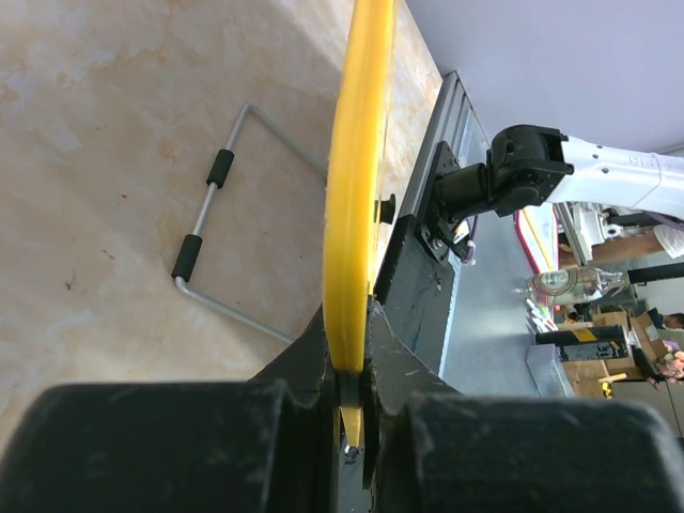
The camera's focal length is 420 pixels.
> Report the depth value at pixel (96, 173). A rough figure will do. Use a full sentence.
The photo places pixel (96, 173) at a depth of 21 cm.
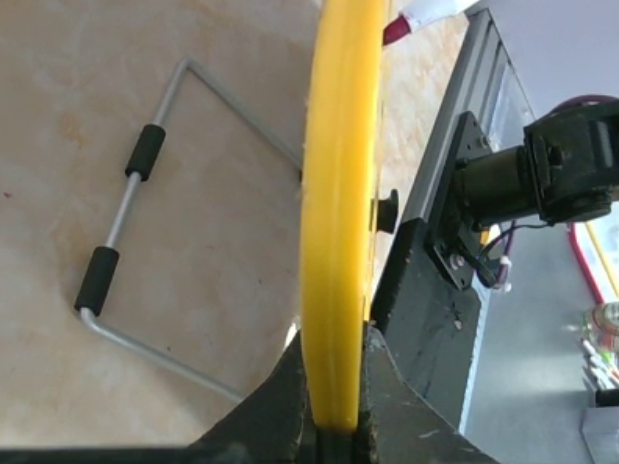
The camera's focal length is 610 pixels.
> Report the depth value at pixel (416, 119). A rough figure will do. Use a full sentence.
The photo places pixel (416, 119) at a depth of 53 cm.
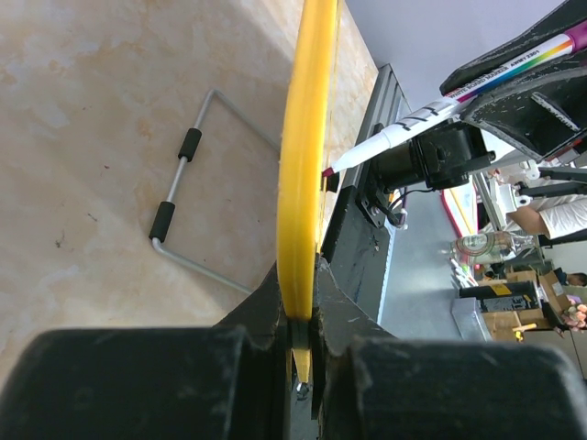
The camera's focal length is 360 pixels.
> Report the depth value at pixel (78, 297). A rough figure will do. Use a full sentence.
The photo places pixel (78, 297) at a depth of 19 cm.
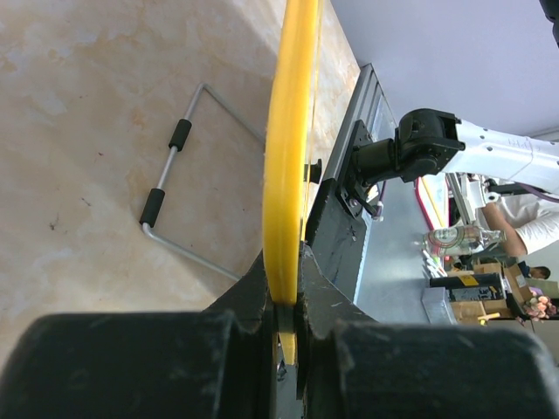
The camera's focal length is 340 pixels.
> Report the depth value at pixel (230, 342). A rough figure will do. Use a full sentence.
The photo places pixel (230, 342) at a depth of 4 cm.
